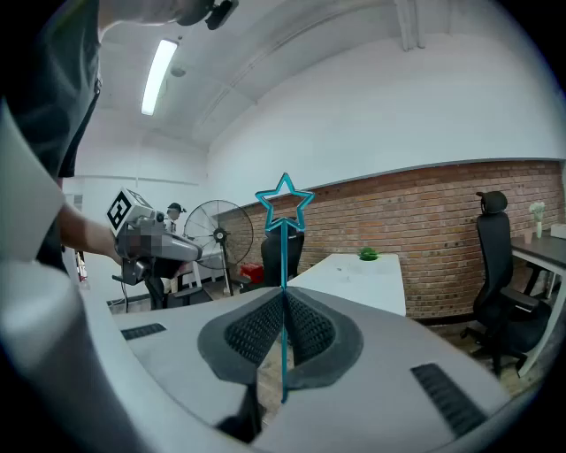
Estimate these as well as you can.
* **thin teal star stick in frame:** YES
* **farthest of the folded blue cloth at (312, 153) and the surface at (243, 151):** not in view
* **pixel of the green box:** not in view
